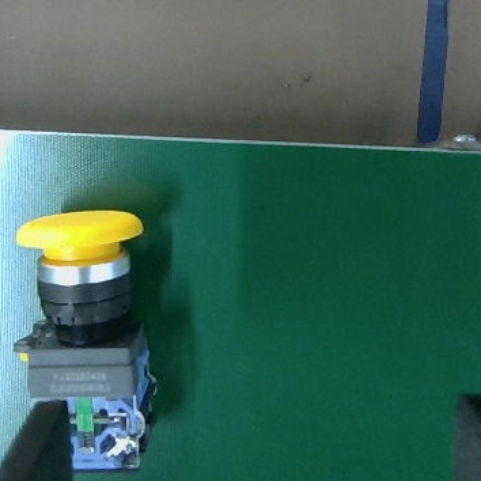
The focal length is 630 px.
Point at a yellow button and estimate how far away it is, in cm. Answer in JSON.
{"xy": [87, 235], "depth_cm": 19.7}
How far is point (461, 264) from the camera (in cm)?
21.1
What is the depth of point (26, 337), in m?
0.217
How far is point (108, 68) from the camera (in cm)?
28.8
